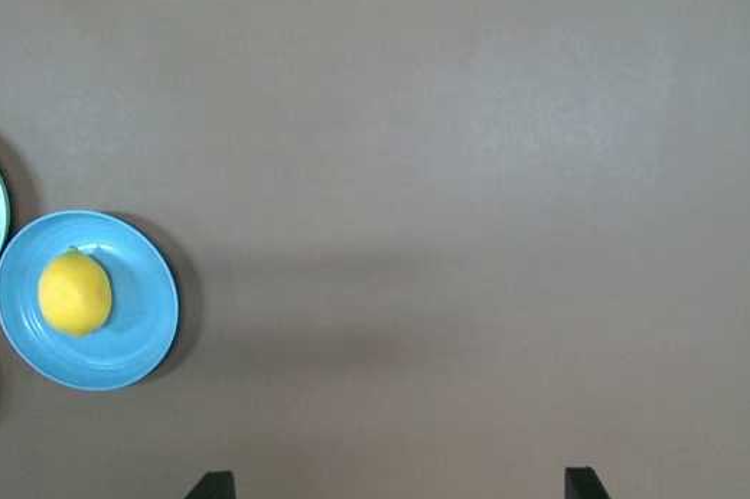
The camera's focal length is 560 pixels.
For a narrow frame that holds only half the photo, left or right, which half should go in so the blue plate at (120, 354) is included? left
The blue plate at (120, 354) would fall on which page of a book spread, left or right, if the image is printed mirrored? right
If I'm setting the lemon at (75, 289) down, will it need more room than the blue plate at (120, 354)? no
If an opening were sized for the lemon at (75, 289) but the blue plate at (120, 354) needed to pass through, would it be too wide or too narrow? too narrow
